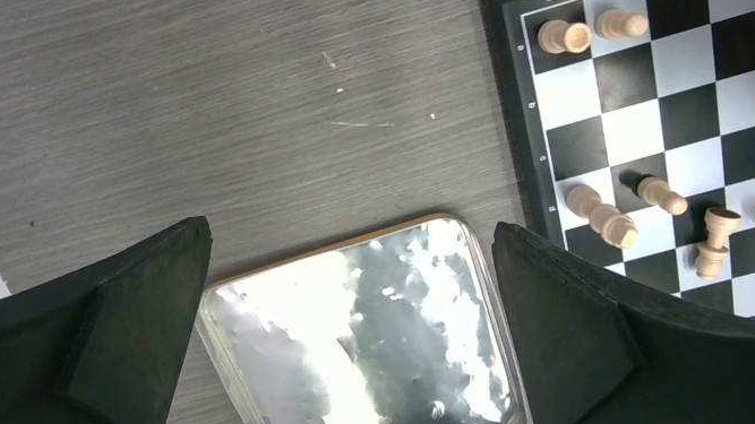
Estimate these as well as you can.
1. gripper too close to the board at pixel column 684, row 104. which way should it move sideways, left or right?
Left
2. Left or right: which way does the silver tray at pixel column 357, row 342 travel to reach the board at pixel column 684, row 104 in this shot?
Right
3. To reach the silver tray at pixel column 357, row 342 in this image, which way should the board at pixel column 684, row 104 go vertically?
Down
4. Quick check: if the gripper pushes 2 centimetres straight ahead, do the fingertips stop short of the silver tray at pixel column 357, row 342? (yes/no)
Yes
